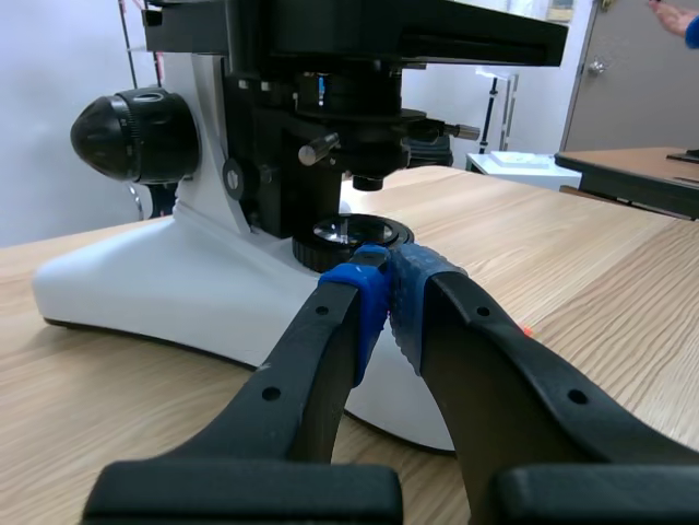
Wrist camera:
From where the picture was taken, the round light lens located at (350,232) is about 22.3 centimetres away.
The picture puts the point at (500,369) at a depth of 7.8 centimetres.
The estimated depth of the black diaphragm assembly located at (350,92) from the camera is 17.5 centimetres.
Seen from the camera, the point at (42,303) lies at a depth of 27.3 centimetres.
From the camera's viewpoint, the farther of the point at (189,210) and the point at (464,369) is the point at (189,210).
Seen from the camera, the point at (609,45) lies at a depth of 269.1 centimetres.
